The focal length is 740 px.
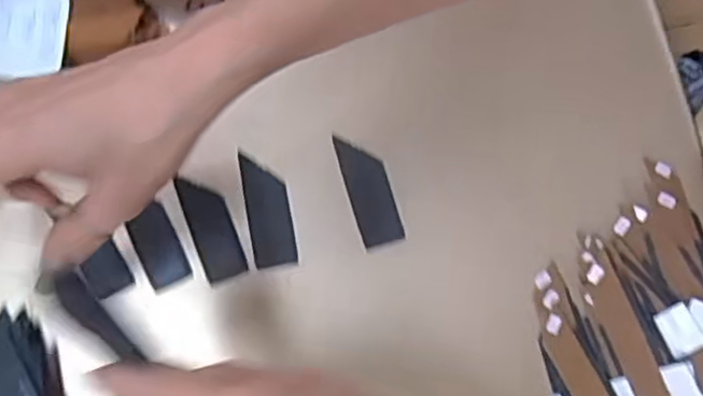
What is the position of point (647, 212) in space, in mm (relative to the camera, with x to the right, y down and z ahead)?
(155, 8, 383)

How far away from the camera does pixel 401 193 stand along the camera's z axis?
401mm

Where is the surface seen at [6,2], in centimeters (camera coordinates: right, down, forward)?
(-18.5, -10.5, 40.3)

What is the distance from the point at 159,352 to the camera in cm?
38.5

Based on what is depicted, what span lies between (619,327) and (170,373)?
0.734 feet

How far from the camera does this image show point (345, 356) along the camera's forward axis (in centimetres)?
38.9

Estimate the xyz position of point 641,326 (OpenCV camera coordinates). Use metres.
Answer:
(0.144, 0.064, 0.365)

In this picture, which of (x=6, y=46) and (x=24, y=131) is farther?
(x=6, y=46)

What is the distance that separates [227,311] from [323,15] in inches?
6.43

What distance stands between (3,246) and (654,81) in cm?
36.3

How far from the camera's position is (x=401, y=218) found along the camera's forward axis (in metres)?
0.40

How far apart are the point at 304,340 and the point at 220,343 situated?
0.142 feet

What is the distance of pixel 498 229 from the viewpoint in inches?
15.73

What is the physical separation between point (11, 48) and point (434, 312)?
0.27 meters

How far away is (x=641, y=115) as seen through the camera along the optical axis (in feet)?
1.33

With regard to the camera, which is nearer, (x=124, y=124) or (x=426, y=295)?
(x=124, y=124)

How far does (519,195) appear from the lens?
40.2cm

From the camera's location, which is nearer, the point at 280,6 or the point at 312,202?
the point at 280,6

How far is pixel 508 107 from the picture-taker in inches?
15.74

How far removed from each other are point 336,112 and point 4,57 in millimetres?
180

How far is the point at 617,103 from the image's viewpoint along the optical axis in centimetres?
40.4
